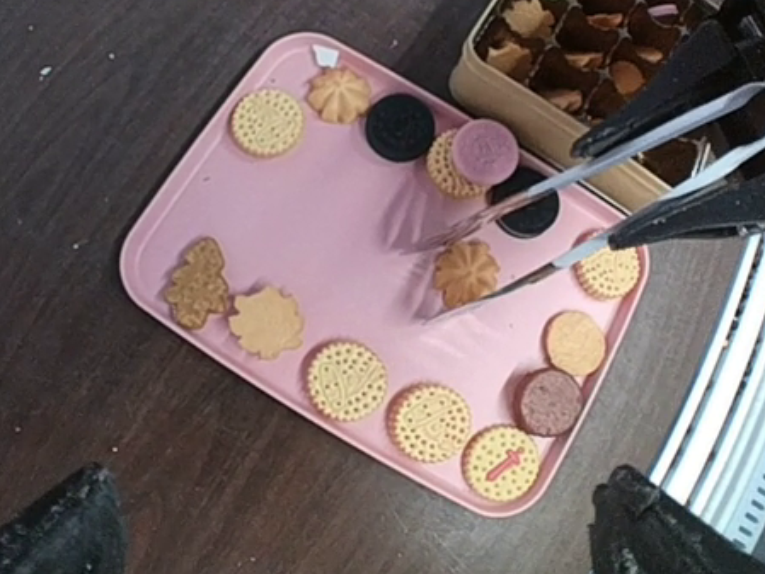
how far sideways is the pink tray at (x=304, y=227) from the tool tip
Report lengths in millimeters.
Looks like 34 mm left.
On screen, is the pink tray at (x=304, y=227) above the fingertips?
Yes.
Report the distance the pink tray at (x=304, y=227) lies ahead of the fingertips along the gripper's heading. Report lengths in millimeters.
About 262 mm.
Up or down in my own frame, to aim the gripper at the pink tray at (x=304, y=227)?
Go down.
